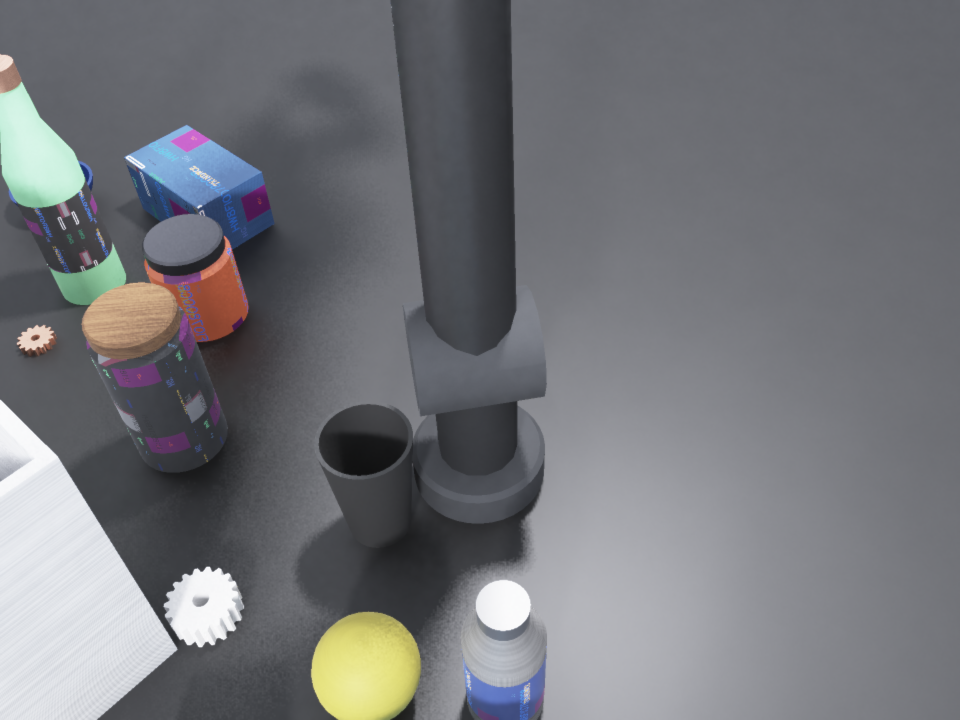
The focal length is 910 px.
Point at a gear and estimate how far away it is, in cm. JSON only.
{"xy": [204, 606], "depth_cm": 62.3}
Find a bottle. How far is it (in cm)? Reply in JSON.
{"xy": [504, 655], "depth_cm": 50.8}
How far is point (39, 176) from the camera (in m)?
0.76
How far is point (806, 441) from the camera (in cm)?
72.6
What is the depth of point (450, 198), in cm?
49.6
